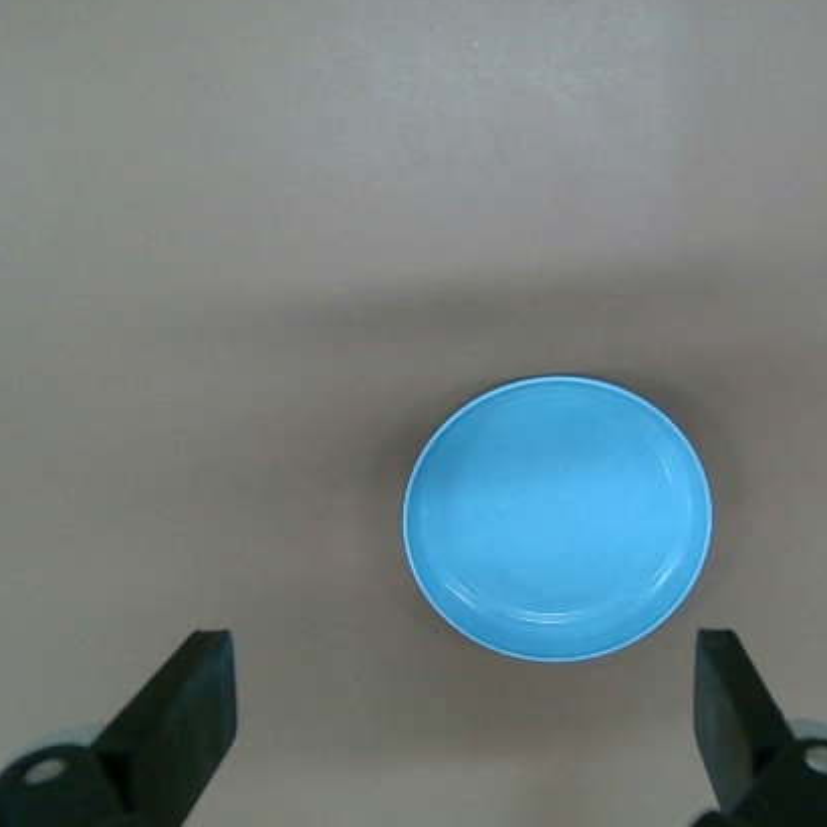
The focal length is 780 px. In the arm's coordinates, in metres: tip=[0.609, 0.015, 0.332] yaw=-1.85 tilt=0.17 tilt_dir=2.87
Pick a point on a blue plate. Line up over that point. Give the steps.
Blue plate: pixel (557, 509)
Where the gripper would land: (498, 314)
Error right in the image ~ 0.036 m
Error up in the image ~ -0.130 m
Image right, in the arm's axes = (cos(yaw), sin(yaw)) = (cos(-1.85), sin(-1.85)) = (-0.276, -0.961)
Image up, in the arm's axes = (-sin(yaw), cos(yaw)) = (0.961, -0.276)
Move = error right * image right + error up * image up = 0.036 * (-0.276, -0.961) + (-0.130) * (0.961, -0.276) = (-0.135, 0.001) m
Goal = tip + move = (0.609, 0.015) + (-0.135, 0.001) = (0.474, 0.016) m
Length of the move = sqrt((-0.135)**2 + 0.001**2) = 0.135 m
Lined up already (within 0.02 m)? 0.135 >= 0.02, so no
